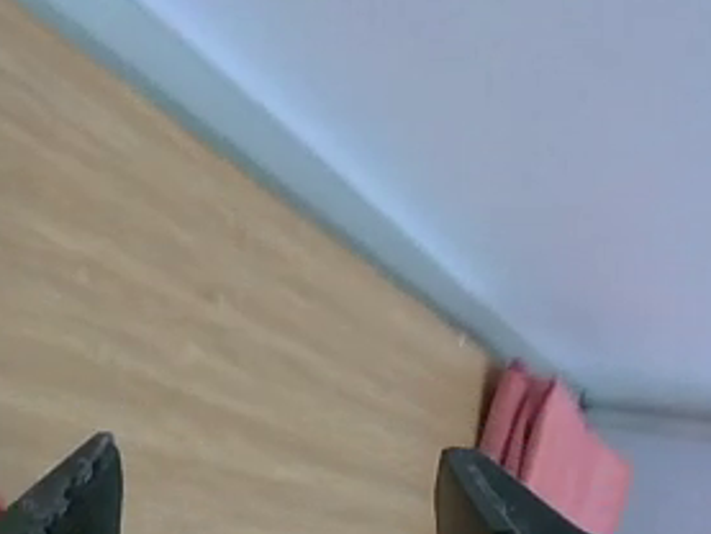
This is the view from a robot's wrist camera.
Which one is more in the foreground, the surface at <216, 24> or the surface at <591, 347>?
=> The surface at <216, 24>, I think.
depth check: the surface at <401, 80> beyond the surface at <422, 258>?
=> no
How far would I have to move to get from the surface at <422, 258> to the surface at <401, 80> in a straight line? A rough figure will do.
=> approx 207 millimeters
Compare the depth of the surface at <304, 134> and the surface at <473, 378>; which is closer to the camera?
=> The surface at <304, 134> is the nearer one.
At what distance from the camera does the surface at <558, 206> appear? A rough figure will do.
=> The depth is 482 millimeters.
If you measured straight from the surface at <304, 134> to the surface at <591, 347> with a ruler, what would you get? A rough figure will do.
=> About 396 millimeters.
